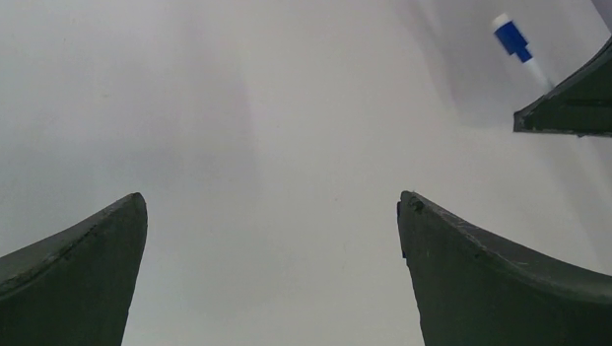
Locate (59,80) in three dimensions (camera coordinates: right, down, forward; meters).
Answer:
(-0.138, -0.052, 0.224)

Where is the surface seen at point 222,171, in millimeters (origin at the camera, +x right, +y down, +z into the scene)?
(-51, -1, 252)

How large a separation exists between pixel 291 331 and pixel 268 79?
0.169 meters

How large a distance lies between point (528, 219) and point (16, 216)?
382mm

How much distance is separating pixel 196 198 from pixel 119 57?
0.100 metres

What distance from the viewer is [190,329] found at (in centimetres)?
20.8

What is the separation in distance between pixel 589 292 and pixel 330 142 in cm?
24.1

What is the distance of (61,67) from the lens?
0.745 ft

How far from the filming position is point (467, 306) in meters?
0.100

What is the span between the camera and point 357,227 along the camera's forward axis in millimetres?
285

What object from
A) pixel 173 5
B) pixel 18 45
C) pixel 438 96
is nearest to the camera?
pixel 18 45

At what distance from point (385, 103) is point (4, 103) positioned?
0.877 feet

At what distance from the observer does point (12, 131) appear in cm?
20.1

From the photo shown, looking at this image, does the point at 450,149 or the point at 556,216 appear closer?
the point at 450,149

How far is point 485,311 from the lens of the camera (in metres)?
0.092

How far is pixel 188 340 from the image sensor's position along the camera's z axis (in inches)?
8.07

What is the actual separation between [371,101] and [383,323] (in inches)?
6.73

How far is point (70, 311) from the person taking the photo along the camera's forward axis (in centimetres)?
9.2

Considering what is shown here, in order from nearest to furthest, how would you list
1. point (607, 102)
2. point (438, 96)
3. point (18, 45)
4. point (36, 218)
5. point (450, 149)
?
1. point (36, 218)
2. point (18, 45)
3. point (607, 102)
4. point (450, 149)
5. point (438, 96)

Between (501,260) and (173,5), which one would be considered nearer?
(501,260)

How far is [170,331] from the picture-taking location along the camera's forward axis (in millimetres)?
203

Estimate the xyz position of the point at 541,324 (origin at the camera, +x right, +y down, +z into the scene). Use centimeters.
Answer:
(3.9, 2.5, 7.4)

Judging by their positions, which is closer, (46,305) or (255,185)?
(46,305)
